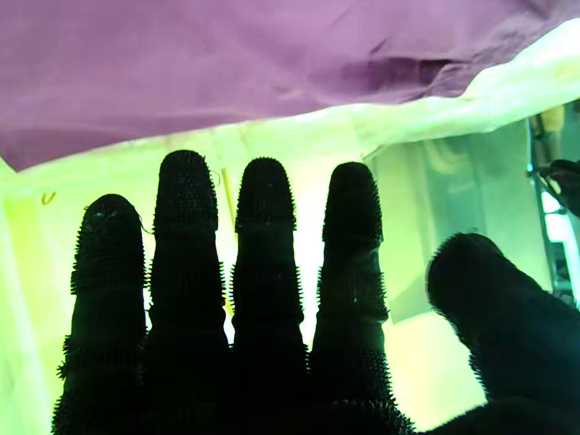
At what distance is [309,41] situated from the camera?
215 millimetres

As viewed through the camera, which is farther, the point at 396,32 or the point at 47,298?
the point at 47,298

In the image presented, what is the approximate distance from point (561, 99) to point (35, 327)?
38.39 inches

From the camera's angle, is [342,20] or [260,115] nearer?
[342,20]

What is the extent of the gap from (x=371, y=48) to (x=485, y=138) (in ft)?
2.55

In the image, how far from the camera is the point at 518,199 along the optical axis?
92.9 centimetres

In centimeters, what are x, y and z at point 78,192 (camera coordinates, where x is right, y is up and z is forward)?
(-31.2, 3.7, 46.7)

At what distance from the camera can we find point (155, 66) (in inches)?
7.62

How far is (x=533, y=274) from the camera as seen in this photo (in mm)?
928

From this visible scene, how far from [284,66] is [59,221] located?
41.1 cm

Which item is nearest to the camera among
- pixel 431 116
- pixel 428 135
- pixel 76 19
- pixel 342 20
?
pixel 76 19

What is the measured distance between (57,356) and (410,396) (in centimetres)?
67.5

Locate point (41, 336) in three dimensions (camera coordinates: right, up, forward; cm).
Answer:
(-32.7, -15.6, 41.0)

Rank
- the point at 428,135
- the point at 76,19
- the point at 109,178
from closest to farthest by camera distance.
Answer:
the point at 76,19 < the point at 109,178 < the point at 428,135

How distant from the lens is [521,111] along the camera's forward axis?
2.277 ft

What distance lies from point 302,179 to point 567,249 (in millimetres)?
1175

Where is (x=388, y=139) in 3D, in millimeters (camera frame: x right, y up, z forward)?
(189, 149, 654)

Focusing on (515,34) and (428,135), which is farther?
(428,135)

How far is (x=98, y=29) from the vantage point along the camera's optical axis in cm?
15.2

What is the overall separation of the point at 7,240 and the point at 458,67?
0.57 metres

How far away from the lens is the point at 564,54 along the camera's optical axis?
38.5 cm

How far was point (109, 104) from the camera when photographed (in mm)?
217

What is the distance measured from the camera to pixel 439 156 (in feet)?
2.67
